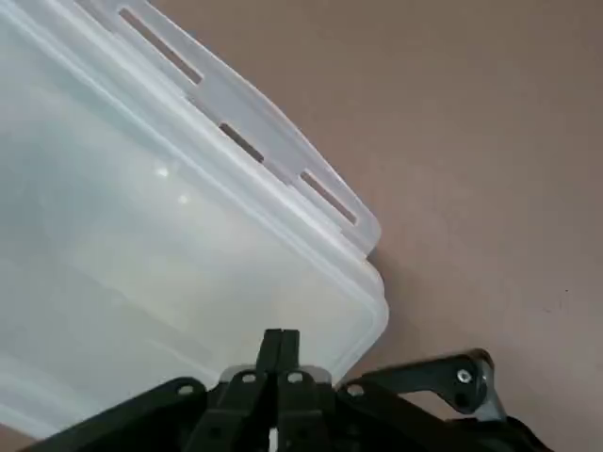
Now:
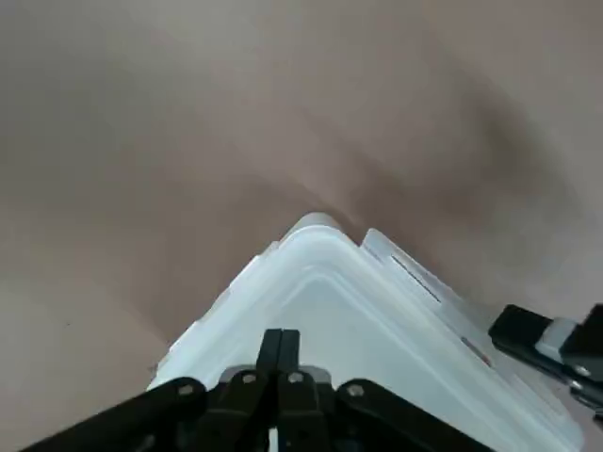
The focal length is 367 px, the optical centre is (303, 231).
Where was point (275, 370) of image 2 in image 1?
on the gripper
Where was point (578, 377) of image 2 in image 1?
moved
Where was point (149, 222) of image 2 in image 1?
out of view
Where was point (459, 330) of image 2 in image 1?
[218, 117]
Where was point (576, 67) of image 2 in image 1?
out of view
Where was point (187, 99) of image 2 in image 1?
out of view
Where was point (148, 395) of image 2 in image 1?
on the gripper
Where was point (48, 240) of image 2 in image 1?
out of view
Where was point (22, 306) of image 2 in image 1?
out of view
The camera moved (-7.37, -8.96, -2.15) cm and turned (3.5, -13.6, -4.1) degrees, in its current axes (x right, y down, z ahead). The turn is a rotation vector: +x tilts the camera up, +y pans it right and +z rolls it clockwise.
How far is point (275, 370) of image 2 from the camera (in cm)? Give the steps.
In image 1: it moves with the camera, so can't triangulate
Depth by eye ≈ 11.9 cm
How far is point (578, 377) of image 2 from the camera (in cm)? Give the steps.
In image 1: it moved, so can't triangulate
Depth by eye ≈ 15.8 cm
